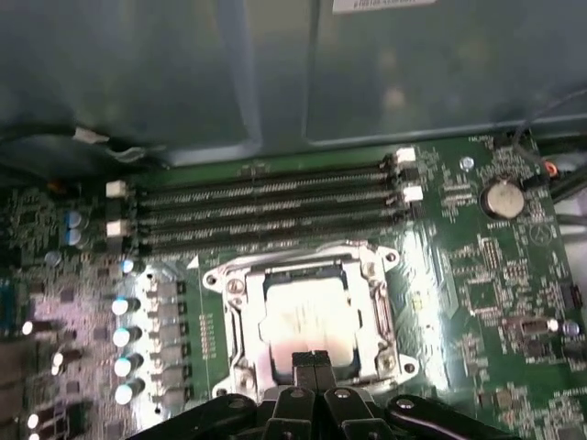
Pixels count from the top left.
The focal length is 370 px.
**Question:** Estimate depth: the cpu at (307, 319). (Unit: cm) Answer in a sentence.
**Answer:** From where the picture was taken, the cpu at (307, 319) is about 17.8 cm away.

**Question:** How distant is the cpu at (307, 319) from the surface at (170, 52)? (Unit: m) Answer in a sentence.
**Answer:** The 3D distance between the surface at (170, 52) and the cpu at (307, 319) comes to 0.128 m.

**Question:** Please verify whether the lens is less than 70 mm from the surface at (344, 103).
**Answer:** No.

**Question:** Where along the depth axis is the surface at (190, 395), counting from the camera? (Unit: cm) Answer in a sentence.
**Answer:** Measured from the camera, the surface at (190, 395) is 17.8 cm away.

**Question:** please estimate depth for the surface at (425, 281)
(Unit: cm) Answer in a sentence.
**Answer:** The distance from the camera to the surface at (425, 281) is 19.0 cm.

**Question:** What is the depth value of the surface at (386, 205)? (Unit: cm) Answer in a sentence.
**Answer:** Along the camera's viewing axis, the surface at (386, 205) is 19.4 cm out.

